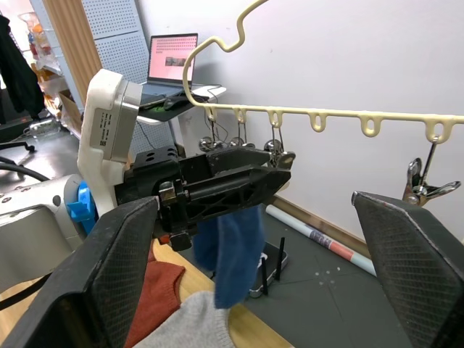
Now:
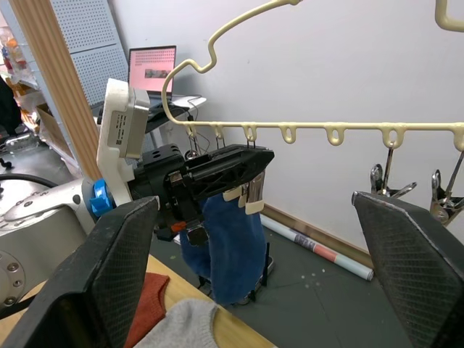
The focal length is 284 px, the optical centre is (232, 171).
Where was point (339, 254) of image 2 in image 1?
[355, 252]
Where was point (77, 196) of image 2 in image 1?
moved
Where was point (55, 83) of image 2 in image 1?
[78, 66]
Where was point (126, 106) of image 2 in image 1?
moved
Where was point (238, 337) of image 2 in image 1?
[254, 332]
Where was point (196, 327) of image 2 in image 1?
[212, 319]
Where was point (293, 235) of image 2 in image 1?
[308, 231]
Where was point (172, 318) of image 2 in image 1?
[186, 310]
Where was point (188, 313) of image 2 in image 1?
[203, 306]
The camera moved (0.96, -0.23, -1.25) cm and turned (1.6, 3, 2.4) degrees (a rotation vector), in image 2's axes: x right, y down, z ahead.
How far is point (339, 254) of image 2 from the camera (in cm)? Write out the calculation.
Match in image 1: (355, 252)
Lens distortion: small
Without the rotation = (355, 252) rotated by (-1.6, -3, -2.4) degrees = (342, 254)
Disparity in x = 342 − 339 = 3 px, too small to triangulate
Depth by eye ≈ 115.6 cm
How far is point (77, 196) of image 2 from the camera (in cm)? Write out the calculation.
Match in image 1: it moved, so can't triangulate
Depth by eye ≈ 19.3 cm
